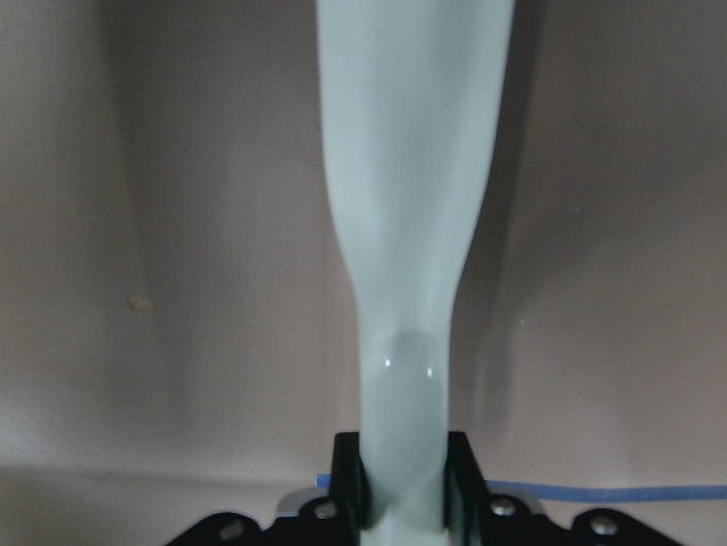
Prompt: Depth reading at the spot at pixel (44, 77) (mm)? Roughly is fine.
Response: 167 mm

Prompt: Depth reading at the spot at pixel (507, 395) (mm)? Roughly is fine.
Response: 232 mm

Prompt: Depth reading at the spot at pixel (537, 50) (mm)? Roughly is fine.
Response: 166 mm

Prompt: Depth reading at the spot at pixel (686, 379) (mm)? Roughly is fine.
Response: 230 mm

